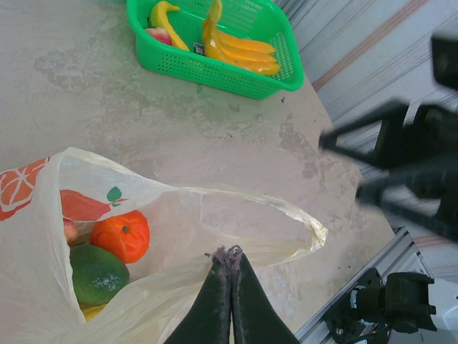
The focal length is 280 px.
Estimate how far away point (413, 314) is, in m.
0.440
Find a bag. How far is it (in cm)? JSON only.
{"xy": [79, 184], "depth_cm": 24.5}
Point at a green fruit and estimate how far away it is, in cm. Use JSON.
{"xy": [101, 275], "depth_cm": 28.8}
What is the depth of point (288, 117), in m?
0.686
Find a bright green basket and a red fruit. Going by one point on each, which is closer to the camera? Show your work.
Bright green basket: pixel (255, 19), depth ~ 68.8 cm
Red fruit: pixel (158, 32), depth ~ 50.5 cm
Depths: 50.5 < 68.8
Closer: red fruit
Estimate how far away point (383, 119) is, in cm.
22.7
